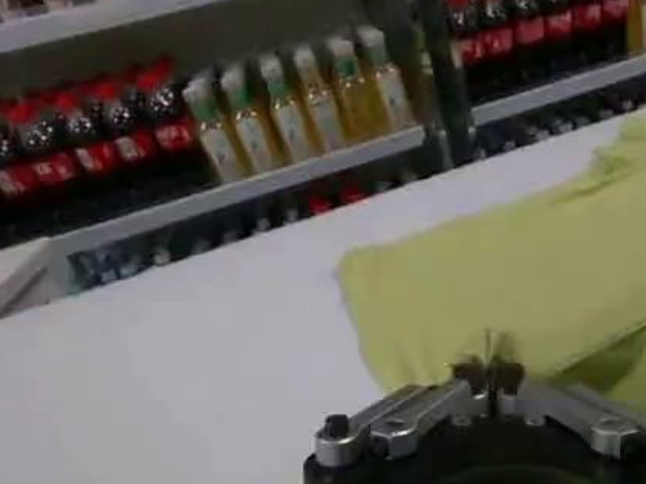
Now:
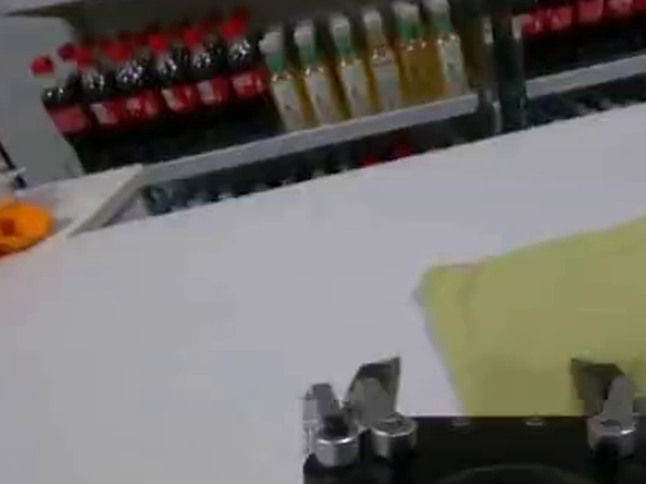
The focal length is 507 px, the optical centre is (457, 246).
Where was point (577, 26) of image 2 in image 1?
[519, 48]
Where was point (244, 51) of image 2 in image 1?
[166, 101]
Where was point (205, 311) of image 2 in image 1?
[88, 432]
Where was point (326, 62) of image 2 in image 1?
[259, 105]
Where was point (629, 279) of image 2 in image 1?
[604, 343]
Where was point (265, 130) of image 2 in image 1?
[197, 184]
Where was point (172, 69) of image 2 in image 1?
[86, 127]
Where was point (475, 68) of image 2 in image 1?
[417, 101]
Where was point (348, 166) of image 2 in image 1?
[294, 212]
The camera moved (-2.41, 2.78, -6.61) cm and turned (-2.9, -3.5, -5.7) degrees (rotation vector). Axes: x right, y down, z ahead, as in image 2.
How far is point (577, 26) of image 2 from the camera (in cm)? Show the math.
Match in image 1: (519, 48)
Lens distortion: small
With the camera's turn undone = (519, 48) rotated by (2.9, 3.5, 5.7) degrees = (574, 25)
Parallax in x = 574 − 577 = -3 px, too small to triangulate
Depth ≈ 114.8 cm
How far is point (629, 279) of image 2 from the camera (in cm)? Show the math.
Match in image 1: (604, 343)
Lens distortion: small
With the camera's turn undone = (604, 343) rotated by (2.9, 3.5, 5.7) degrees = (627, 334)
Parallax in y = 334 − 279 = 55 px
Pixels from centre = 334 − 246 = 88 px
Depth = (focal length × move down − pixels from centre × move ahead) / parallax = (507 × 2.78 − 88 × (-6.61)) / 55 = (1409.46 − (-581.68)) / 55 = 1991.14 / 55 = 36.2 cm
